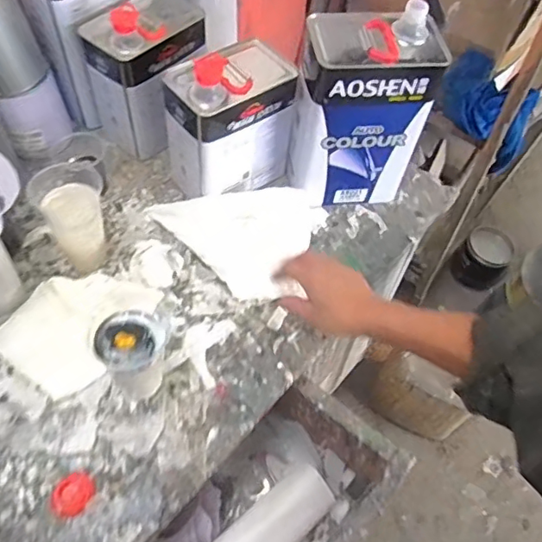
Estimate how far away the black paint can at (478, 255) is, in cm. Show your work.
Endpoints: (498, 230), (465, 287)
Real size ~ 20.9 cm
Size in the image = sqrt((498 - 465)**2 + (287 - 230)**2) = 66 px
Focal length ~ 540 px
Depth = focal length * real size / size in the image = 540 * 20.9 / 66 = 171.0 cm
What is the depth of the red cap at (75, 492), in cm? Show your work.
Endpoints: (73, 472), (73, 517)
Real size ~ 4.9 cm
Size in the image = 517 - 472 = 45 px
Depth = focal length * real size / size in the image = 540 * 4.9 / 45 = 58.8 cm
